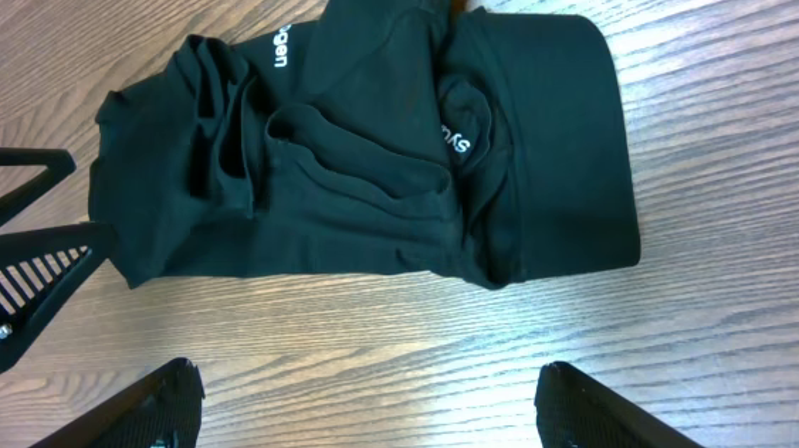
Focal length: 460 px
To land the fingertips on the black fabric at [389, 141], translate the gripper 11 mm right, 3 mm up and 177 mm forward.
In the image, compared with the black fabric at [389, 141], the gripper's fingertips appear lower.
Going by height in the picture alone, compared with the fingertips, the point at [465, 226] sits higher.
